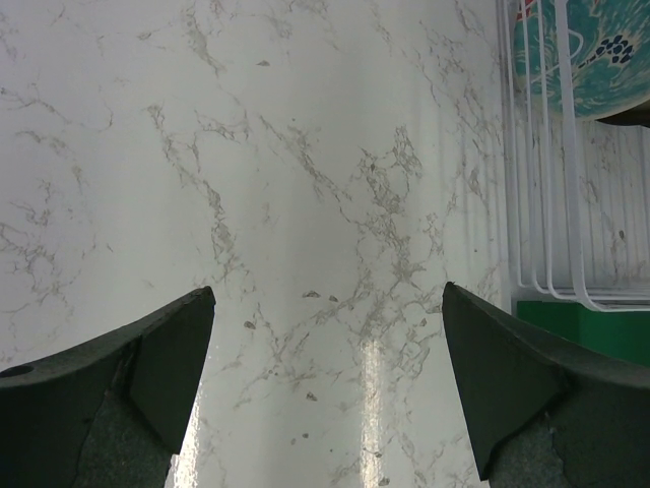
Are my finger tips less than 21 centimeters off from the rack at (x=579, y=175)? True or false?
False.
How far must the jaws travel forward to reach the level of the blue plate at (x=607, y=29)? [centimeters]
26.9 centimeters.
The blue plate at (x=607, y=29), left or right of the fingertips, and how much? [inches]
Right by 9.3 inches.
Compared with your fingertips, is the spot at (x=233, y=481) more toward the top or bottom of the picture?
Bottom.
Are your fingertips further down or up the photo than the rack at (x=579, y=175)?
Down.
